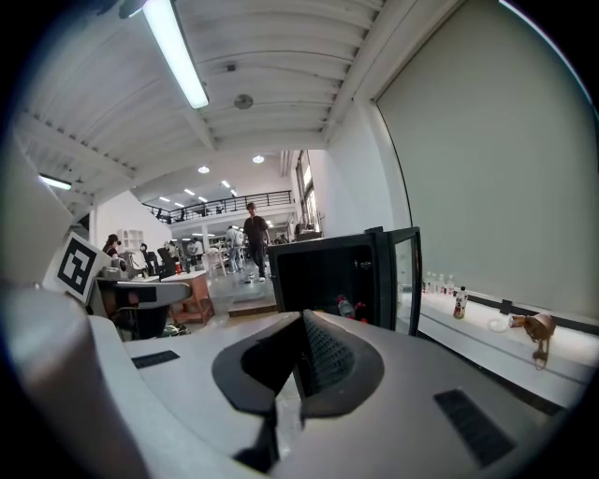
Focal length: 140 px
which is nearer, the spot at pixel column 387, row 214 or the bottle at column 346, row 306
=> The bottle at column 346, row 306.
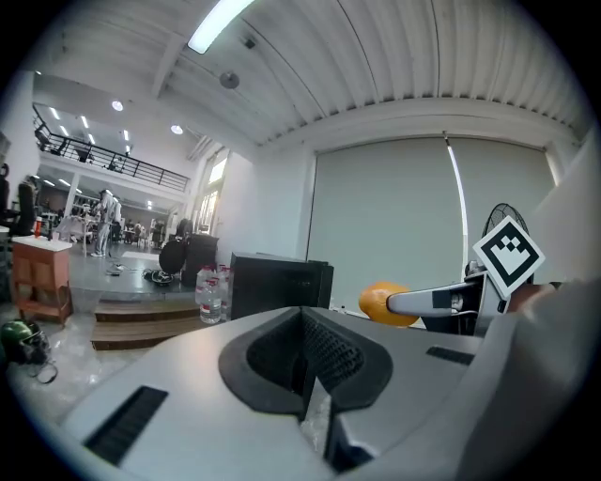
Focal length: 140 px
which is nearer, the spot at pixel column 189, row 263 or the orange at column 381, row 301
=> The orange at column 381, row 301.
